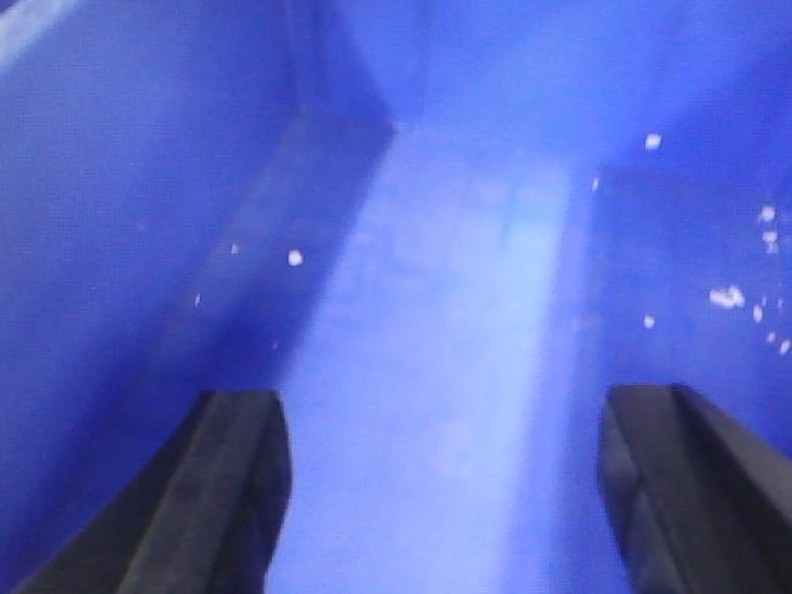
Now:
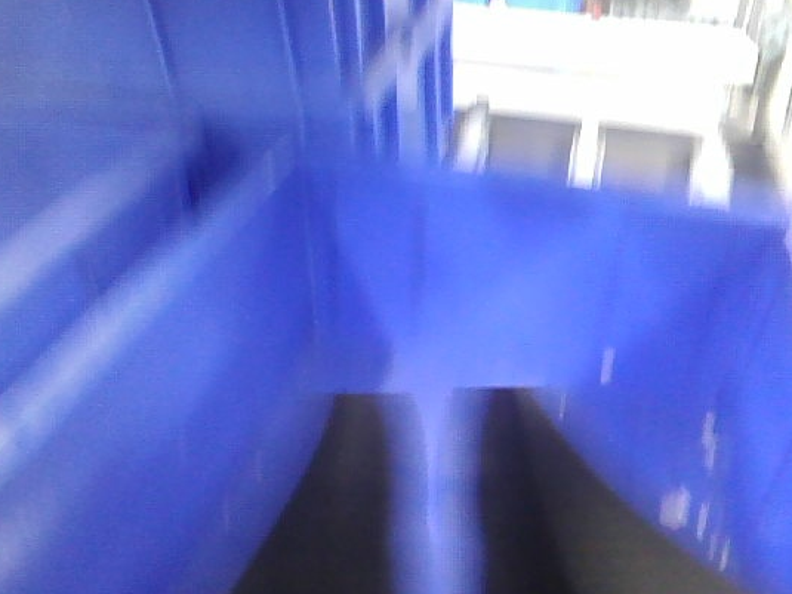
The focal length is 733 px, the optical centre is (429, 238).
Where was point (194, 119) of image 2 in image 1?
out of view
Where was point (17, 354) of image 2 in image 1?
out of view
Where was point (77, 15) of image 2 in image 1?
out of view
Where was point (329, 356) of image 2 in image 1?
[316, 132]
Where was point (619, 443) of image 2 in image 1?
[657, 236]
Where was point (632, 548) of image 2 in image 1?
on the gripper
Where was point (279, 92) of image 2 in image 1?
out of view
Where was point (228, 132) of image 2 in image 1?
out of view
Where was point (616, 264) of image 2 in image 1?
[681, 10]
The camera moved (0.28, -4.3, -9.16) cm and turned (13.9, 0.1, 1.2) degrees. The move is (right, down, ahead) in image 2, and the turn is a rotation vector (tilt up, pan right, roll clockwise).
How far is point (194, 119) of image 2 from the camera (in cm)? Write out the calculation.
In image 1: out of view, so can't triangulate
Depth by eye ≈ 53.1 cm
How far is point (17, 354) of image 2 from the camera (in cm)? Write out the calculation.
In image 1: out of view, so can't triangulate
Depth by eye ≈ 36.9 cm
